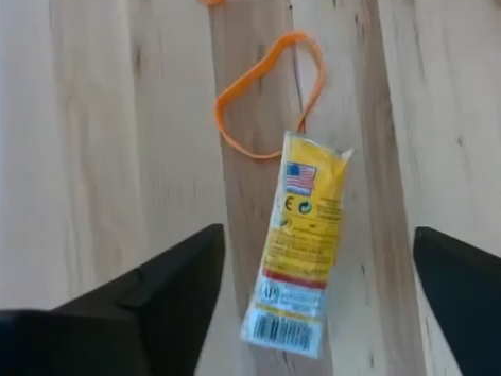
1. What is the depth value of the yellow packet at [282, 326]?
Approx. 5.9 inches
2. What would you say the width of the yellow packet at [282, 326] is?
Approx. 1.2 inches
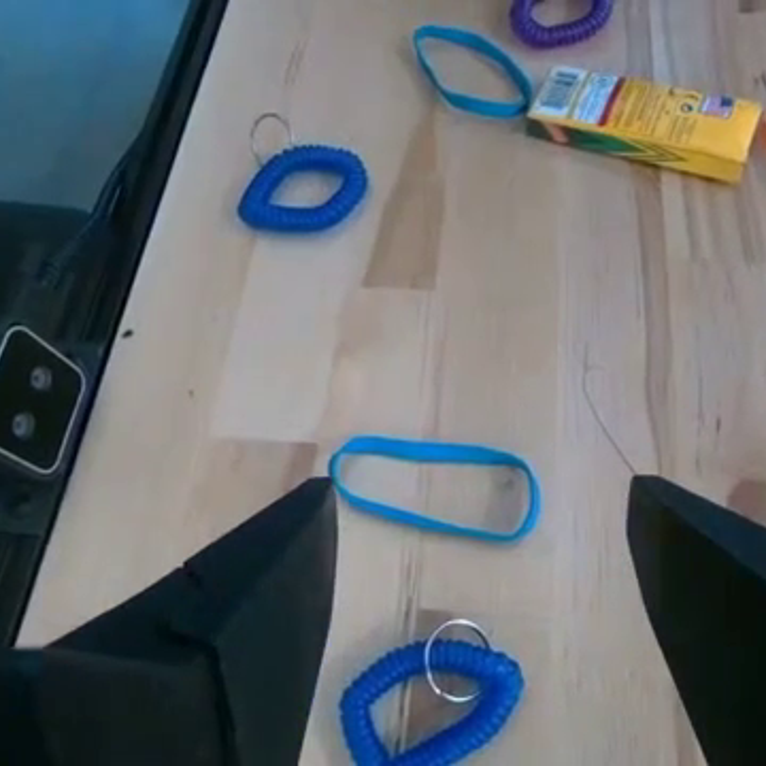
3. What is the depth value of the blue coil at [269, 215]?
Approx. 11.8 inches
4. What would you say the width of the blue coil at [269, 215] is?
Approx. 2.1 inches
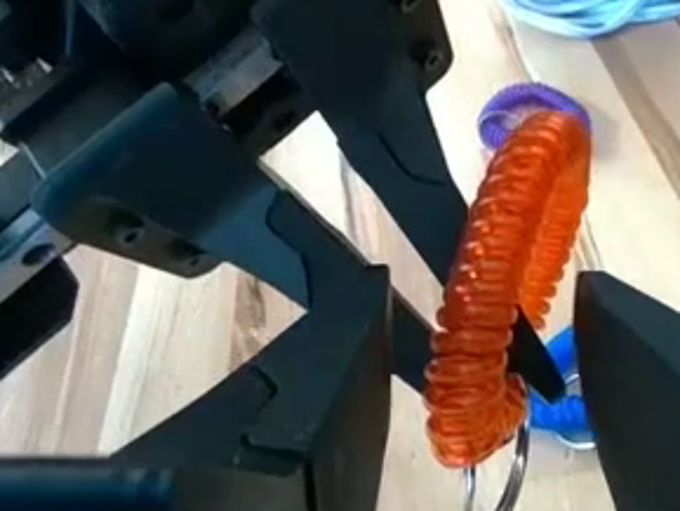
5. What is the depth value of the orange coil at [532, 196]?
Approx. 4.2 inches
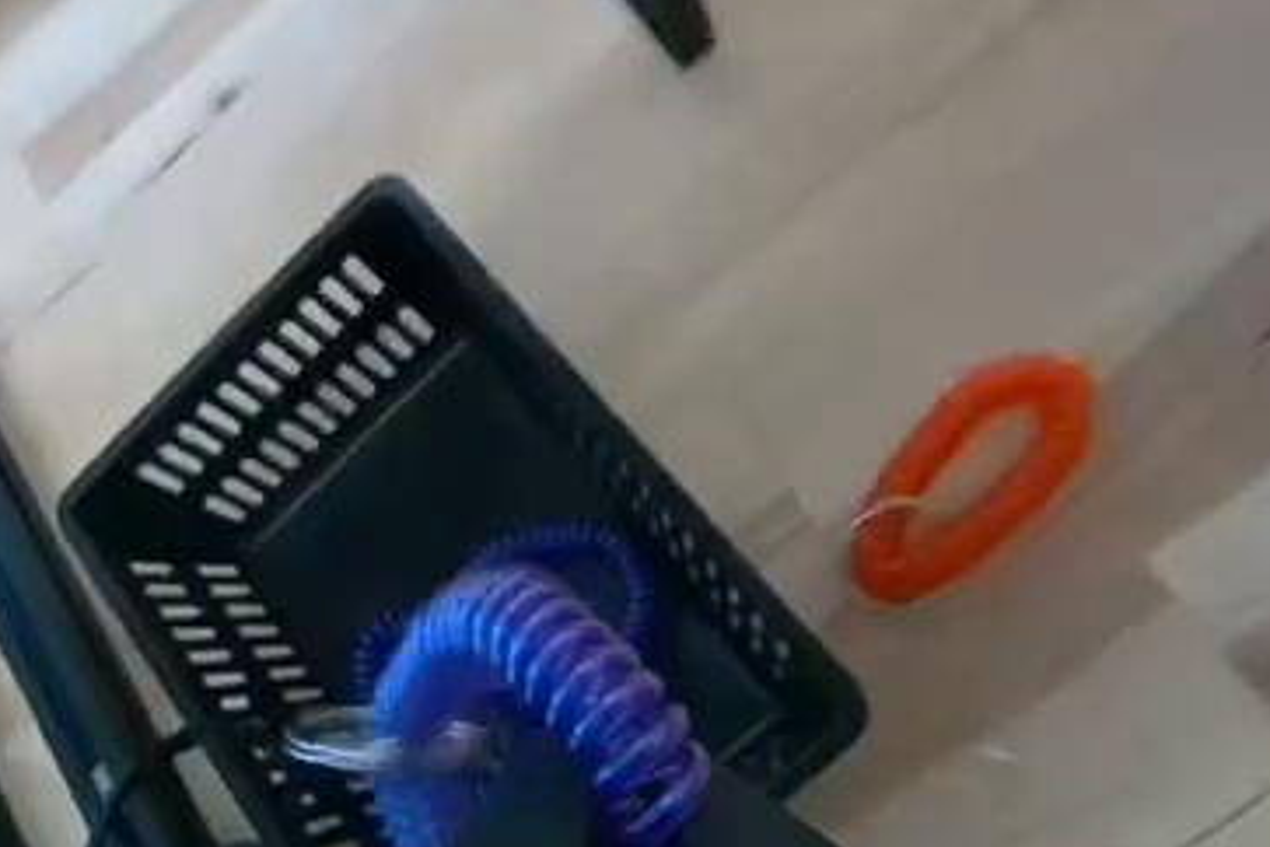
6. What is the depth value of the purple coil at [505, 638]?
Approx. 4.1 inches
